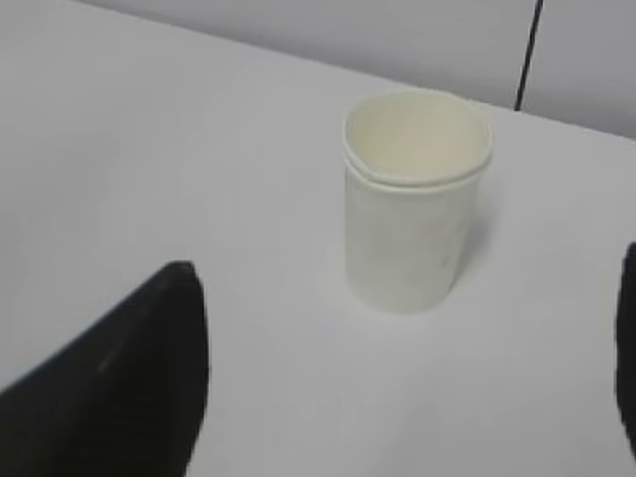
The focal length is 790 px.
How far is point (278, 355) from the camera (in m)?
0.352
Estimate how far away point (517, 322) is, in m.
0.385
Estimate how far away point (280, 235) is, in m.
0.418
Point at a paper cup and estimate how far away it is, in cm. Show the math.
Pixel: (415, 143)
Opposite edges: (418, 90), (418, 310)
Span in pixels = 310 - 90 = 220 px
True span: about 10.6 cm
Depth = focal length * true span / span in pixels = 790 * 10.6 / 220 = 38.1 cm
